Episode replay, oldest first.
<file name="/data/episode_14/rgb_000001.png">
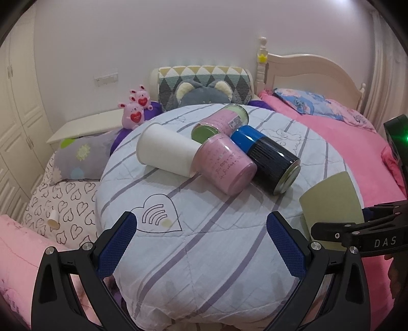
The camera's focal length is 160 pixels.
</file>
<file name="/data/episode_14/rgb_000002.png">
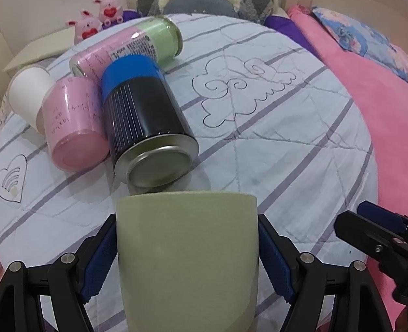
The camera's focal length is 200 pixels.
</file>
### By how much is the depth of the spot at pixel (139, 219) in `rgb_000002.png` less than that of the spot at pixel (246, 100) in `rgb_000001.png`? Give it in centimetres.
94.0 centimeters

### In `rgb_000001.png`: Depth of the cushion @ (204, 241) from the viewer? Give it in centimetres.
16.3 centimeters

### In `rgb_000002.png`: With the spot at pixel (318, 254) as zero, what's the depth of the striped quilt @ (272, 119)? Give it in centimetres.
6.7 centimeters

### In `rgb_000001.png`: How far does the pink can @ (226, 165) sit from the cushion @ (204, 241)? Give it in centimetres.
9.4 centimeters

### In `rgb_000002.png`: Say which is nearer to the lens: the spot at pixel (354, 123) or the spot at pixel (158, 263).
The spot at pixel (158, 263)

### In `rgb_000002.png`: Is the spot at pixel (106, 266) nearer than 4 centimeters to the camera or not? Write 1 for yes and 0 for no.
0

